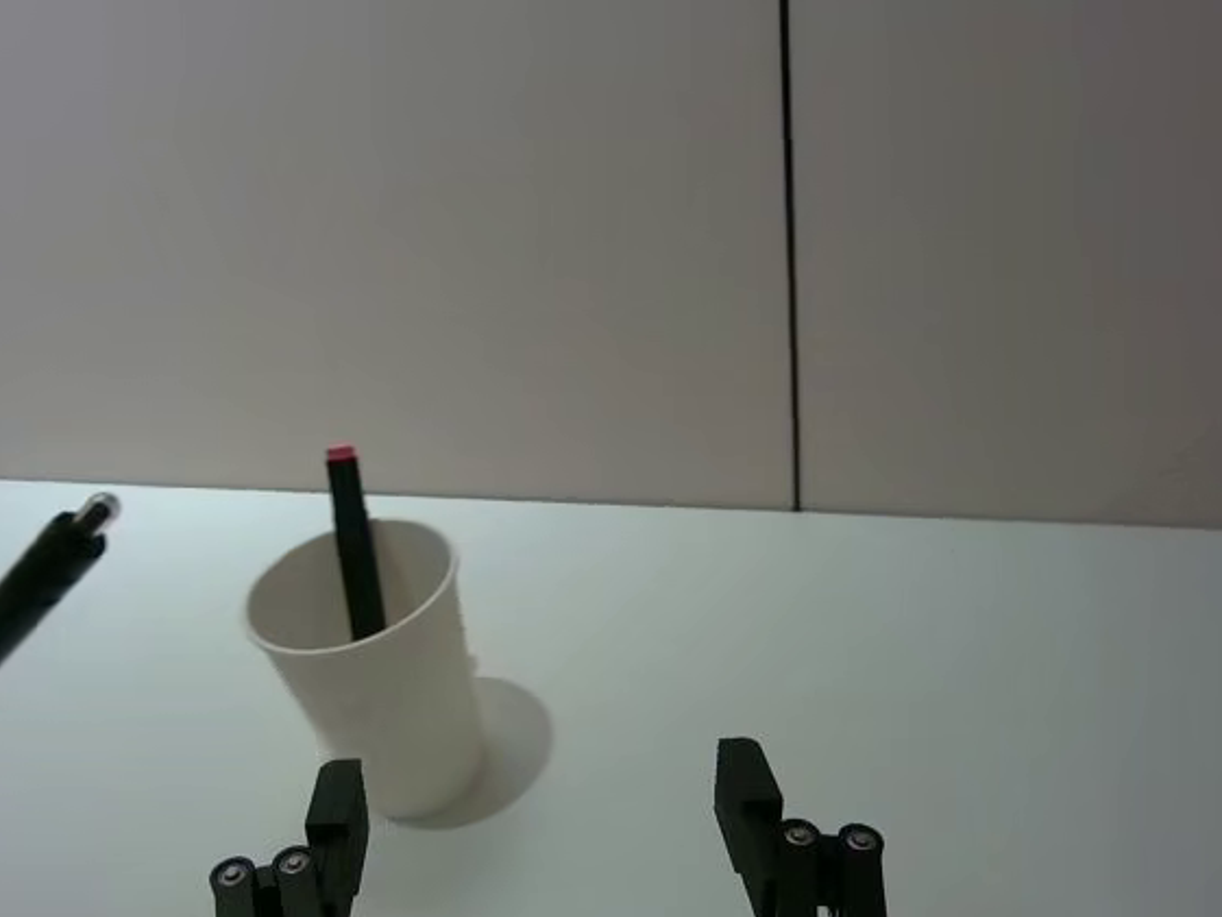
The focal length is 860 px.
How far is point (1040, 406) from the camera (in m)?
0.428
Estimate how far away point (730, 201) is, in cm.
42.5
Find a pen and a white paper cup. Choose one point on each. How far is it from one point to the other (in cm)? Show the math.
Pen: at (62, 554), depth ≈ 17.3 cm
White paper cup: at (386, 698), depth ≈ 33.1 cm
Gap across the image ≈ 7.4 cm
Depth gap = 33.1 − 17.3 = 15.8 cm
Distance = √(gap across the image² + depth gap²) = √(7.4² + 15.8²) = 17.4 cm
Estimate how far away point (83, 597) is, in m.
0.590
